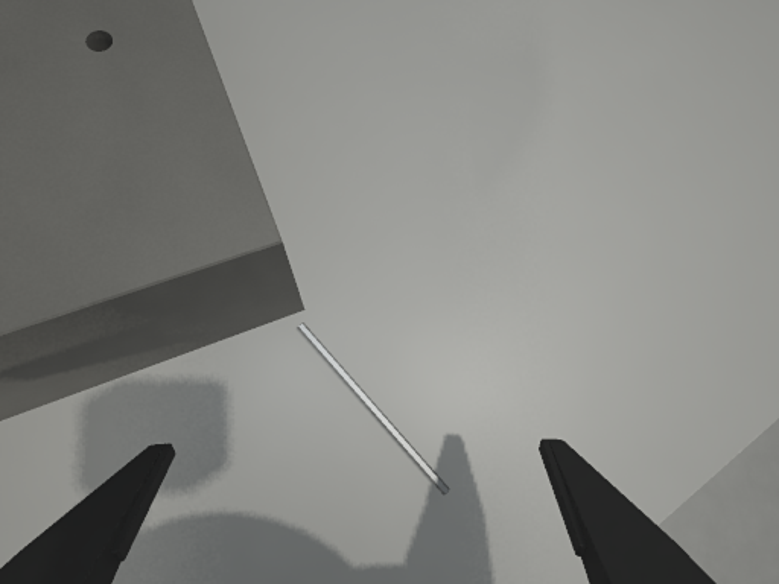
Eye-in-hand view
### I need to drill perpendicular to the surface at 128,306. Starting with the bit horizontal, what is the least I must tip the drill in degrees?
0°

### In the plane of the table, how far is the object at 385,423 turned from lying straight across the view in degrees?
47°

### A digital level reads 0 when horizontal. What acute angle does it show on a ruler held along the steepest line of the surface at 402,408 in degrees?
0°

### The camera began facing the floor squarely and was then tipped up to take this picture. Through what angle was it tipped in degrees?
16°

